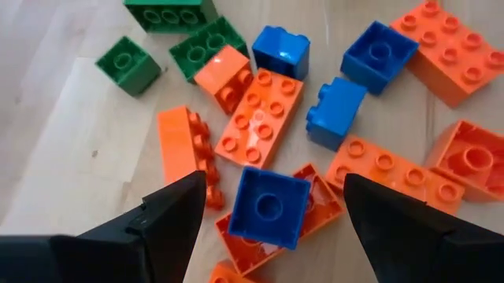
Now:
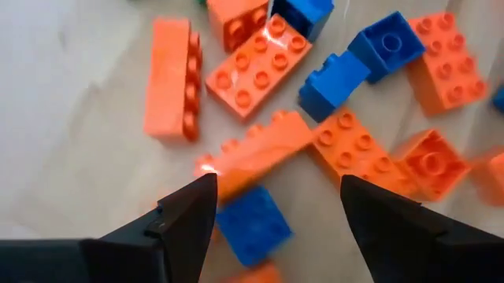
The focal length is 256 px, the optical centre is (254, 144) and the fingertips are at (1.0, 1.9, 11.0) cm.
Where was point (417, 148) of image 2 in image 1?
[451, 146]
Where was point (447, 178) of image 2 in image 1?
[501, 169]
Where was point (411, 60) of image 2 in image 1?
[408, 59]
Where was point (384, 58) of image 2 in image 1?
[378, 69]
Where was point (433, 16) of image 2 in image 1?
[414, 10]
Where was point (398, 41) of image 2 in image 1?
[386, 47]
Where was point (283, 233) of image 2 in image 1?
out of view
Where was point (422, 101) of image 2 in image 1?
[439, 93]
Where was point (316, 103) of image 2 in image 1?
[324, 136]
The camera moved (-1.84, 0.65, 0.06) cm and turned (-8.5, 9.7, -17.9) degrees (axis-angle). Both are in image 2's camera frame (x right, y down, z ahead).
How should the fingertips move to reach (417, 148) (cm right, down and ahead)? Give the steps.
Same point in image 1: (451, 146)
Lens distortion: small
Corrected for the turn = (451, 146) rotated by (8.5, -9.7, 17.9) degrees = (386, 158)
Parallax in x = 386 - 417 = -31 px
Pixels from centre = 386 - 254 = 132 px
Depth = (focal length * move right - pixels from centre * move ahead) / parallax = (256 * (-1.84) - 132 * 0.06) / (-31) = (-471.04 - 7.92) / (-31) = -478.96 / (-31) = 15.5 cm
Right of the camera = (x - centre x) * depth / focal length = (417 - 254) * 15.5 / 256 = 9.9 cm
Down from the camera = (y - centre y) * depth / focal length = (148 - 144) * 15.5 / 256 = 0.2 cm
Offset = (right, down, depth) - fingertips = (9.9, 0.2, 15.5) - (1.0, 1.9, 11.0) = (8.9, -1.7, 4.5) cm
Between the fingers? no
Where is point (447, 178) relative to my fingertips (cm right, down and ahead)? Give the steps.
Same point in image 1: (501, 169)
Lens distortion: small
Corrected for the turn = (501, 169) rotated by (8.5, -9.7, 17.9) degrees = (414, 189)
Parallax in x = 414 - 447 = -33 px
Pixels from centre = 414 - 254 = 160 px
Depth = (focal length * move right - pixels from centre * move ahead) / parallax = (256 * (-1.84) - 160 * 0.06) / (-33) = (-471.04 - 9.6) / (-33) = -480.64 / (-33) = 14.6 cm
Right of the camera ~ 11.2 cm
Down from the camera ~ 2.0 cm
Offset = (right, down, depth) - fingertips = (11.2, 2.0, 14.6) - (1.0, 1.9, 11.0) = (10.2, 0.1, 3.6) cm
Between the fingers? no
